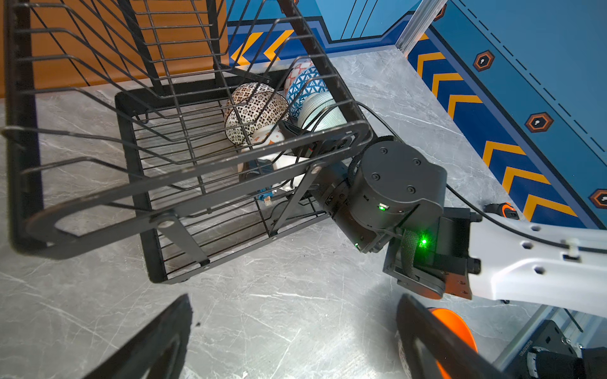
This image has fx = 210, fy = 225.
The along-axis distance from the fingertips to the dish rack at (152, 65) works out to 0.289 meters.
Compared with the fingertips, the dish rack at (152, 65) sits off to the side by 0.203 meters to the left.
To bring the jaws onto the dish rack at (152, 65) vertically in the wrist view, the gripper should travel 0.096 meters up.
